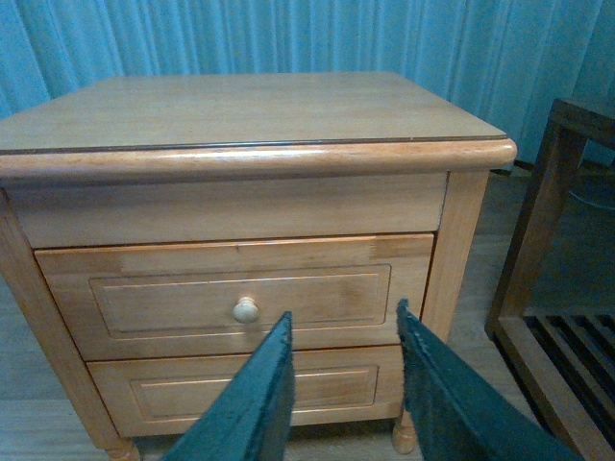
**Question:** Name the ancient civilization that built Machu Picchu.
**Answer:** The Inca

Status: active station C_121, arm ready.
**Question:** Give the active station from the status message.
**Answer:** C_121

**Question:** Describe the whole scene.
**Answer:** A pale wooden cabinet with a flat, empty top stands in front of a blue panelled wall. Its front has framed panels, one with a round pale knob, and dark slatted furniture stands to the right. Two blurry dark gripper fingers reach up from the bottom of the view.

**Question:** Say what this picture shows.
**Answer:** It shows a light wooden cabinet with a round knob on its front, seen past two dark gripper fingers.

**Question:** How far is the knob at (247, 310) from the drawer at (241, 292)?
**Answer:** About 1.9 cm.

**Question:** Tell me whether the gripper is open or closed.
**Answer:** The gripper is open, with a gap between its two fingers.

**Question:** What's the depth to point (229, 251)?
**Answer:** About 35.6 cm.

